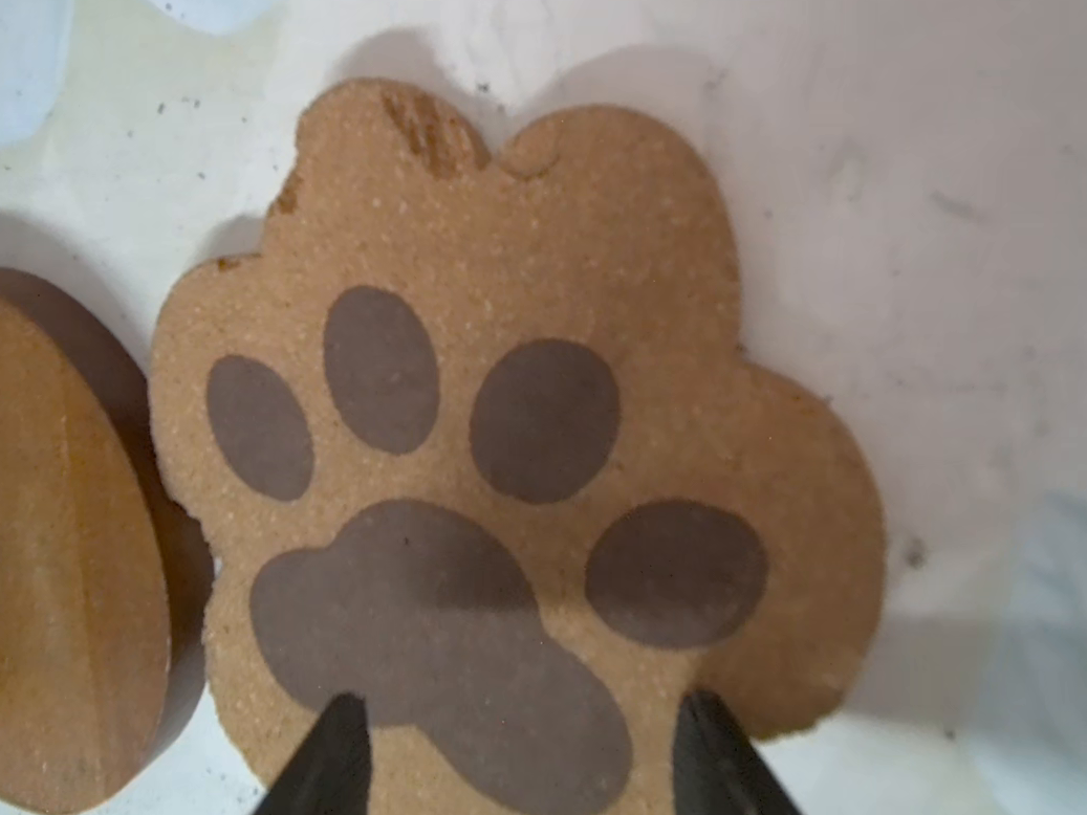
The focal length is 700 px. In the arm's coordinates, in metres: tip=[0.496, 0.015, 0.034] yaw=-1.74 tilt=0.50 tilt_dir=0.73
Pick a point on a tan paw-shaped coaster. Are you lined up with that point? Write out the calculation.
Tan paw-shaped coaster: pixel (516, 481)
Spot straight below the gripper: (544, 679)
Offset right in the picture ≈ -0.005 m
Offset up in the picture ≈ 0.029 m
Picture right, in the arm's axes = (cos(yaw), sin(yaw)) = (cos(-1.74), sin(-1.74)) = (-0.168, -0.986)
Picture up, in the arm's axes = (-sin(yaw), cos(yaw)) = (0.986, -0.168)
Move = offset right × picture right + offset up × picture up = -0.005 × (-0.168, -0.986) + 0.029 × (0.986, -0.168) = (0.029, 0.000) m
Goal = tip + move = (0.496, 0.015) + (0.029, 0.000) = (0.525, 0.015) m
Distance to move = √(0.029² + 0.000²) = 0.029 m
Lined up (within 0.02 m)? 0.029 ≥ 0.02, so no
